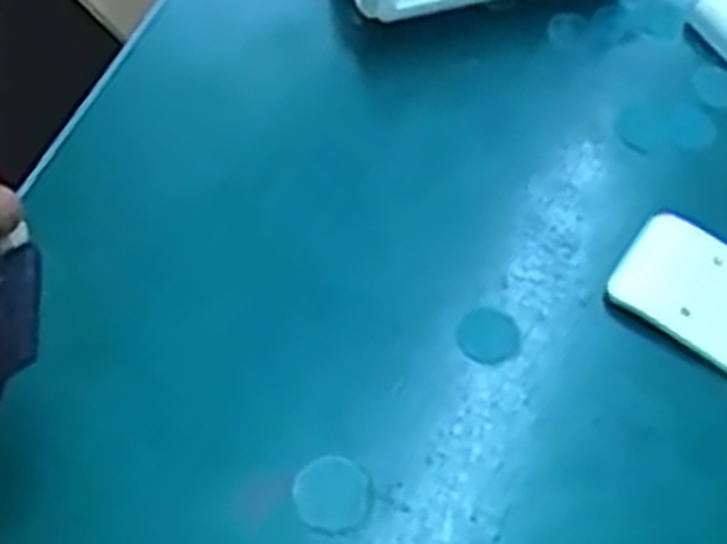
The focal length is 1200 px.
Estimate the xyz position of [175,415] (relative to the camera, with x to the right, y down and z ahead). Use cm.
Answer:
(-4.1, 3.1, 25.9)

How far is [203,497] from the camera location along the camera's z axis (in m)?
0.249

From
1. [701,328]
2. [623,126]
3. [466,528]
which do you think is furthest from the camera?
[623,126]

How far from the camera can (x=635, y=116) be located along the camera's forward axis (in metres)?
0.301

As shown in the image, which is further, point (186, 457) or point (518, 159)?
point (518, 159)

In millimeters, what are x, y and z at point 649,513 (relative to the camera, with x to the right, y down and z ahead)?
(60, 50, 249)

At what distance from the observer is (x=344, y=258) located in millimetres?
283

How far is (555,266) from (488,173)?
0.099ft

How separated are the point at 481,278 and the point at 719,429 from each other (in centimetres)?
6.2

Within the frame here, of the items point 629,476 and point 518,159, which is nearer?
point 629,476

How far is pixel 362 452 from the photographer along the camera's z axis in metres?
0.251

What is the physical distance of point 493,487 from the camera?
25.1 cm

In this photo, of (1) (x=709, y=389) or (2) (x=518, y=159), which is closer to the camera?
(1) (x=709, y=389)

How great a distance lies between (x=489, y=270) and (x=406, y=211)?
1.02 inches

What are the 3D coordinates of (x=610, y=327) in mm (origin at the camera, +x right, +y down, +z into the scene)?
(57, 13, 273)

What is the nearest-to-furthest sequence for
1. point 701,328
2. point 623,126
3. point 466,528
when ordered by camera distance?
point 466,528 < point 701,328 < point 623,126

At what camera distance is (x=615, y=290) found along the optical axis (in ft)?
0.898

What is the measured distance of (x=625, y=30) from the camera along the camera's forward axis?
32.0 centimetres

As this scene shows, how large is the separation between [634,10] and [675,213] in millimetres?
69

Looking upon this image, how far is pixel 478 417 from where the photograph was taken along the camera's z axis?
25.8 centimetres

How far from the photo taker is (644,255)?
278mm

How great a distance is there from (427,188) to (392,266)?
0.024 metres

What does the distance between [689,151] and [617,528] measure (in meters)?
0.101
